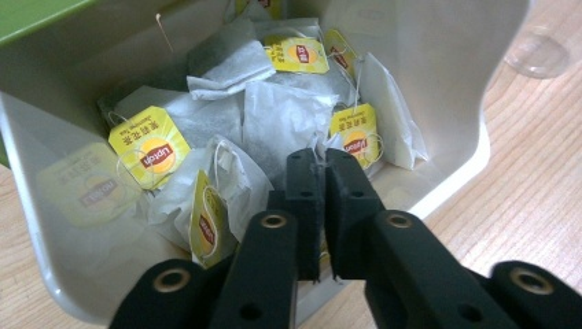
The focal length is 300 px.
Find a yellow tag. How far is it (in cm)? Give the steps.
Location: (148, 143)
Edge pixels: (124, 165), (178, 130)
Size in pixels = √((178 − 124)² + (165 − 130)²) = 64 px
Actual size ≈ 2.8 cm
Depth = focal length × actual size / size in pixels = 300 × 2.8 / 64 = 13.1 cm
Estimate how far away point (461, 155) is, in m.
0.12
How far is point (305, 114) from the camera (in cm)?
12.2
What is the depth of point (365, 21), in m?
0.14
